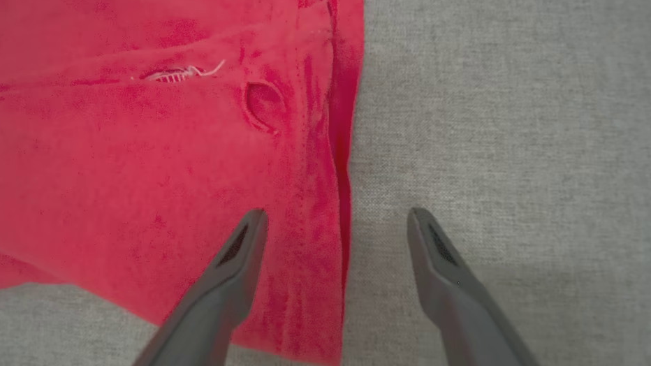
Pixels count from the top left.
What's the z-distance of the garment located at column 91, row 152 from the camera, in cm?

13.6 centimetres

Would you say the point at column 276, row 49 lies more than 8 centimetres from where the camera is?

yes

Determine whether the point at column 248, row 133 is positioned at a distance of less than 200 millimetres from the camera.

yes

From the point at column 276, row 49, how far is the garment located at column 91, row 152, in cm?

8.5 centimetres

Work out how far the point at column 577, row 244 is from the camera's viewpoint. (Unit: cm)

12.2 centimetres

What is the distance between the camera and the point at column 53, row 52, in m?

0.147 metres

